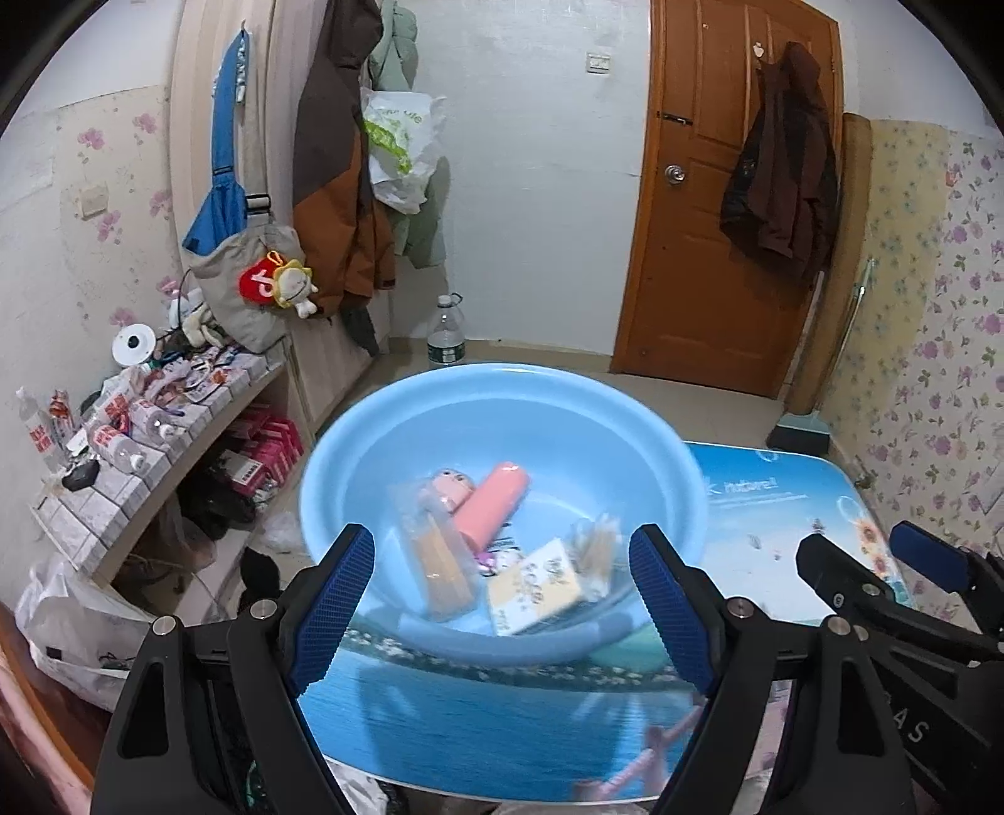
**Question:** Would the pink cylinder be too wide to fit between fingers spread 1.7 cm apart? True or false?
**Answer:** true

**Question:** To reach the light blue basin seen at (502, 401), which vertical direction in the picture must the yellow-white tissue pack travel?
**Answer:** up

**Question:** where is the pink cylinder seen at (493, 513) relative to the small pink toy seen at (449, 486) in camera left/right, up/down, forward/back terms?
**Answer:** 3.6 cm to the right, then 1.8 cm down, then 1.7 cm back

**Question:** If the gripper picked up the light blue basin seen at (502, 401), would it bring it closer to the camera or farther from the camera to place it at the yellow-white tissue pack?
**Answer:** closer

